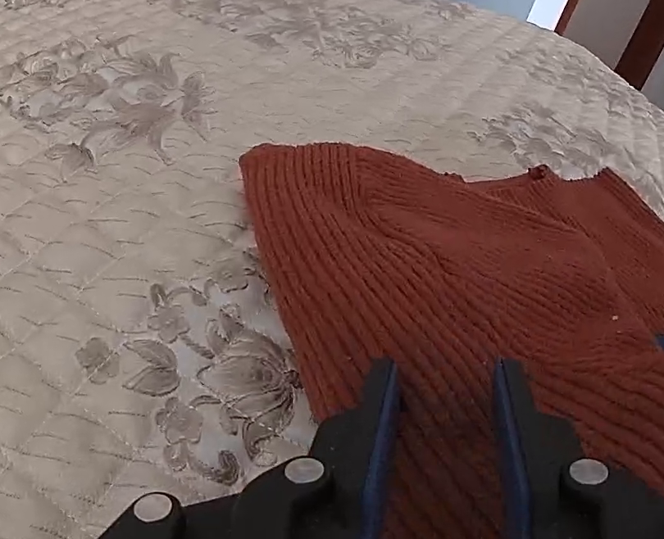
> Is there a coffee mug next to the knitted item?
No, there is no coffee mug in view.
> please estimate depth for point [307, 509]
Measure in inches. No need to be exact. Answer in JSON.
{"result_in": 3}
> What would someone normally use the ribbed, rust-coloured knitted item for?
Wearing to keep warm
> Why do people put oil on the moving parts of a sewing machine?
Oil reduces friction and wear so the parts move smoothly.
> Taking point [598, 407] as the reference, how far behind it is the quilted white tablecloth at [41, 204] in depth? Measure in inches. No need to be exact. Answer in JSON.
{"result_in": 3}
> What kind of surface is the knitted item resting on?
A cream quilted cover with floral patterns
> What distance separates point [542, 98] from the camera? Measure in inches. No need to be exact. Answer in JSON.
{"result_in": 15}
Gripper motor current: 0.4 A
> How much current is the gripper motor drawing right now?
The gripper motor is drawing 0.4 A.
